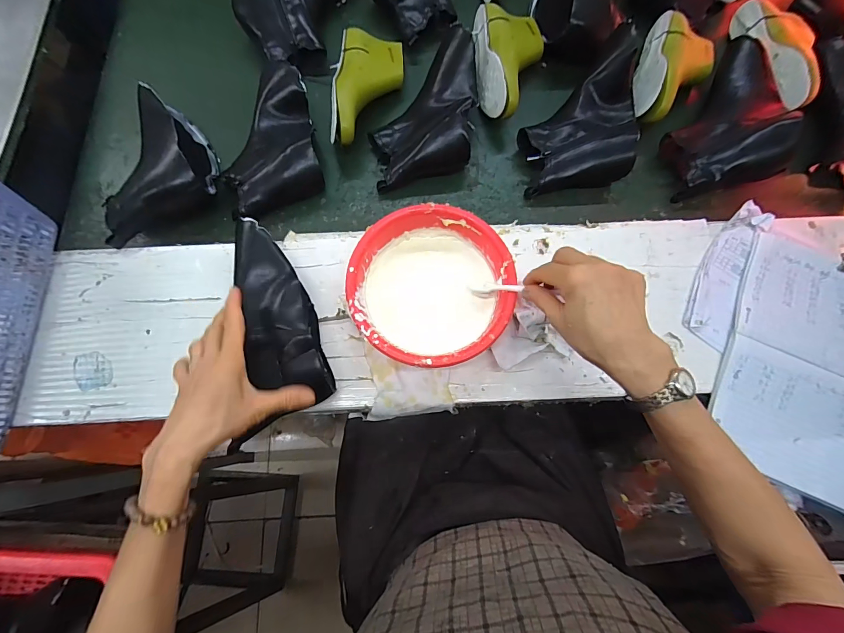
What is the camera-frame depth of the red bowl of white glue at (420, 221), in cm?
44.7
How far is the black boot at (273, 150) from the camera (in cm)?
56.6
